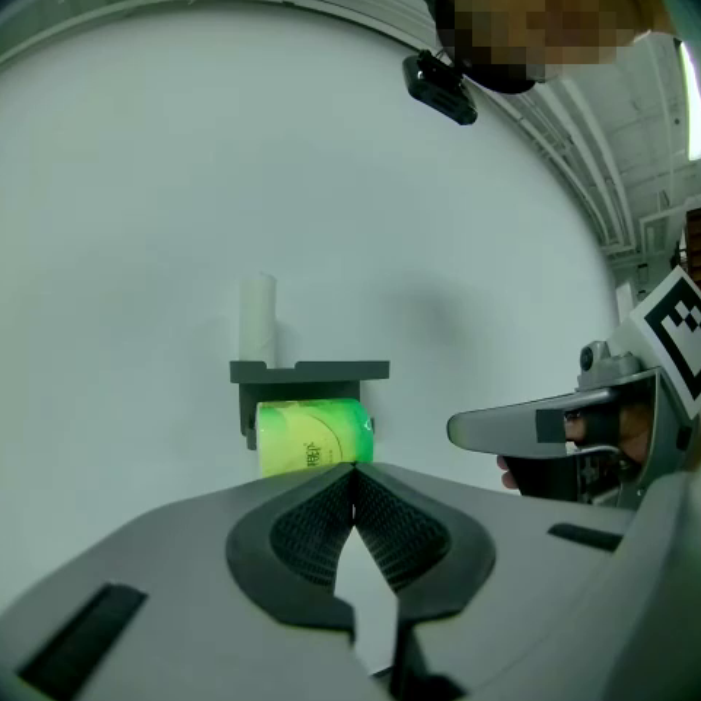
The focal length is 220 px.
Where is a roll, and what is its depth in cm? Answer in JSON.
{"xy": [314, 436], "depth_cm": 18.9}
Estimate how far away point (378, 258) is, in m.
0.356
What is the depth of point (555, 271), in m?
0.691
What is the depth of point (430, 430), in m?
0.378
